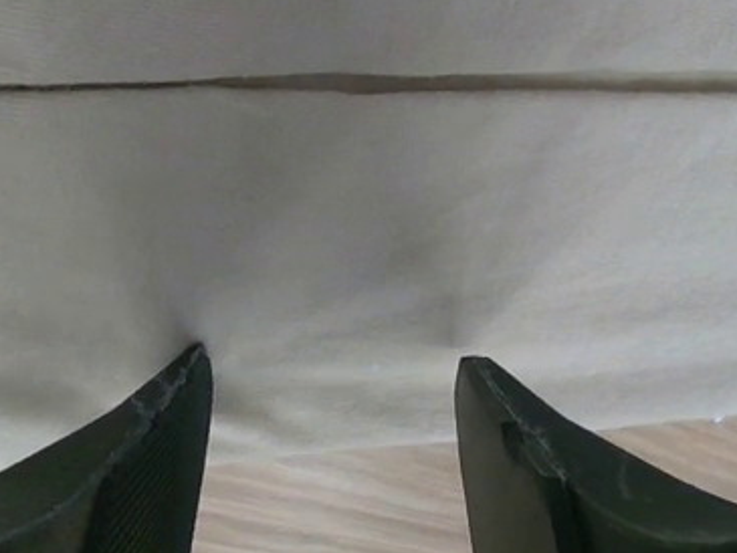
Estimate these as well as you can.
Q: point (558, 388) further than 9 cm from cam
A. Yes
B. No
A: A. Yes
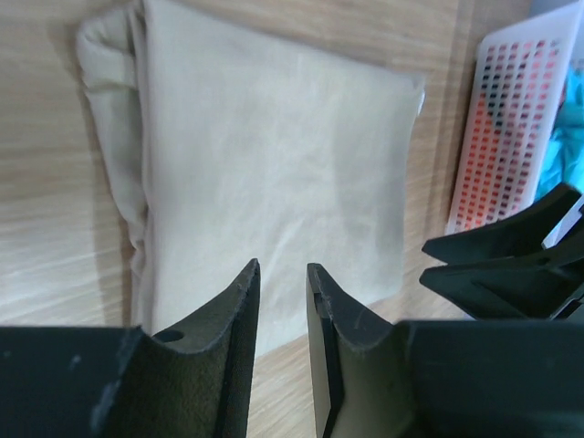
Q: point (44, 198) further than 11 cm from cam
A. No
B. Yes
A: B. Yes
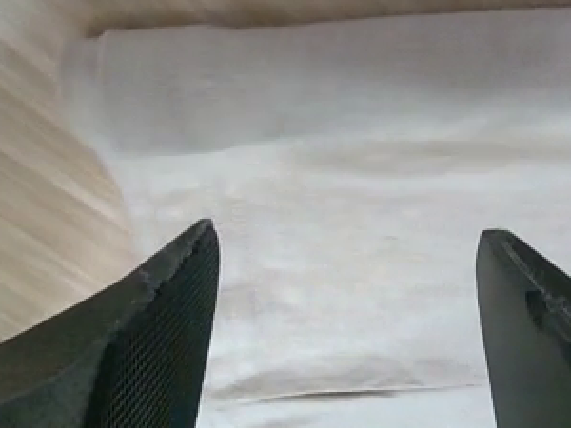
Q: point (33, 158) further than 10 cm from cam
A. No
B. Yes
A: B. Yes
